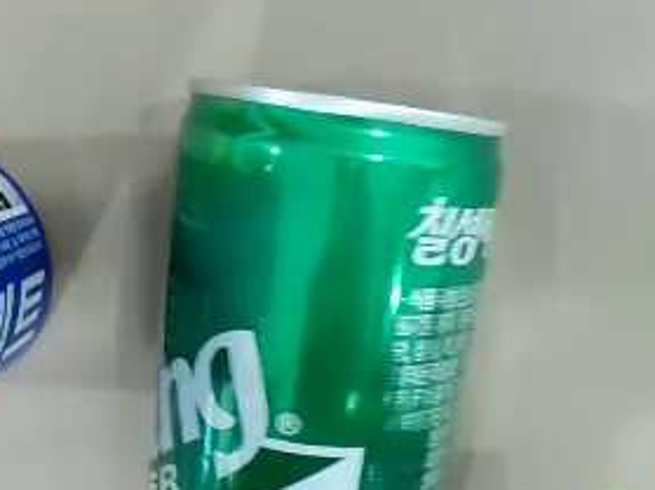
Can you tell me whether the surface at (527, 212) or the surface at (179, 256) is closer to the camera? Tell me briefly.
Pretty sure it's the surface at (179, 256).
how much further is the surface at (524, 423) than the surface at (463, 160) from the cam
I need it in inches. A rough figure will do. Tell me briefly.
The gap is 2 in.
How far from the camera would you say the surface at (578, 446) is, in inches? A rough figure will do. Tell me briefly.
About 7 in from the camera.
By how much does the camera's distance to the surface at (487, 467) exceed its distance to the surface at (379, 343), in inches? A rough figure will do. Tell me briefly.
That's about 2 in.
